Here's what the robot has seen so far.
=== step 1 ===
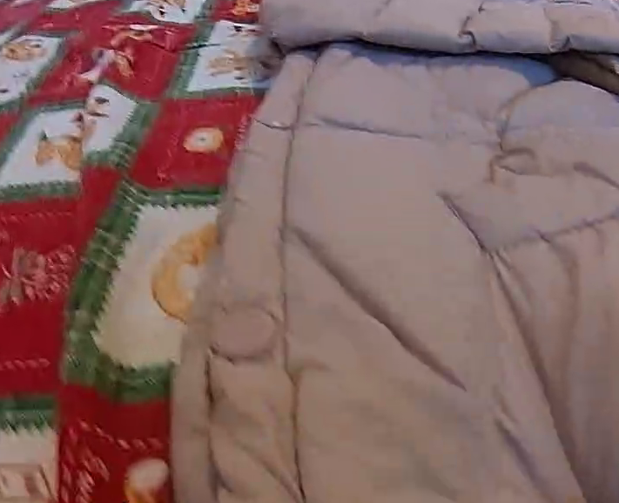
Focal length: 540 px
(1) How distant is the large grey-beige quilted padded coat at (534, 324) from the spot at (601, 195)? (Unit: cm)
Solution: Roughly 6.6 centimeters.
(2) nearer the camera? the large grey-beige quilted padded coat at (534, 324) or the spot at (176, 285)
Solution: The large grey-beige quilted padded coat at (534, 324).
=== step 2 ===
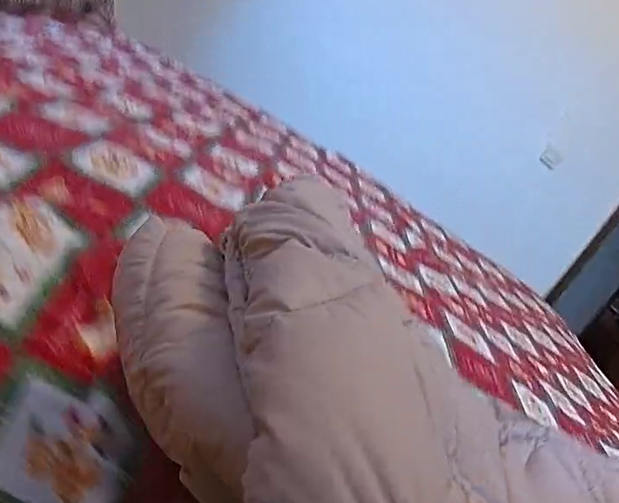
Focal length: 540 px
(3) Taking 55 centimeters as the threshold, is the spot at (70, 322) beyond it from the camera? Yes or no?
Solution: No.
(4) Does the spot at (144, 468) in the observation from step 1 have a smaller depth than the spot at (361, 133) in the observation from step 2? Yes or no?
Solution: Yes.
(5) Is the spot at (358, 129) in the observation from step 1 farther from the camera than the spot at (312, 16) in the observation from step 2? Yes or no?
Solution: No.
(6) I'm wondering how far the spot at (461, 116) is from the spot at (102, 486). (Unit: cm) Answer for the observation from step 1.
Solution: Roughly 17.4 centimeters.
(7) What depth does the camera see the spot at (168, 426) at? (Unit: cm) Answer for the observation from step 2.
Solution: Roughly 12.2 centimeters.
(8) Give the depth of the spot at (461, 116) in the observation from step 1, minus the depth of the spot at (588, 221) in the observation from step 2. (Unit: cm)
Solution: -216.1 centimeters.
